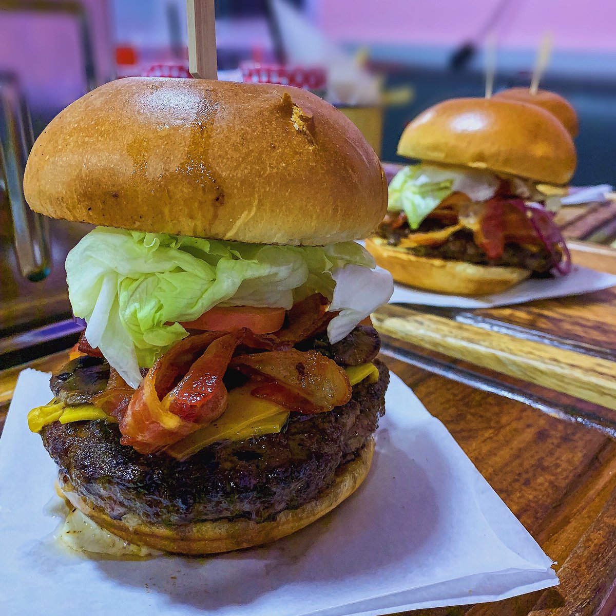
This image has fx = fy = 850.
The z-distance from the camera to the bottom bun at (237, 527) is 26.8 cm.
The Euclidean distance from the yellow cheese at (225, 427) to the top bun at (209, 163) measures 8.2 cm.
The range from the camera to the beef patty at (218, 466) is 26.2 cm.
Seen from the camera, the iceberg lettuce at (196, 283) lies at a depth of 26.9 cm.
